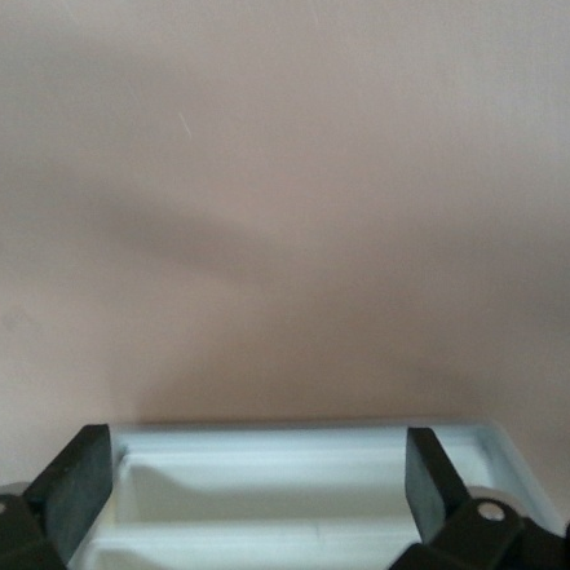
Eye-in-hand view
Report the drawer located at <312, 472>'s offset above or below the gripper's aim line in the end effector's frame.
down by 10.4 centimeters
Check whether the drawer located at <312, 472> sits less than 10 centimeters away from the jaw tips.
nope
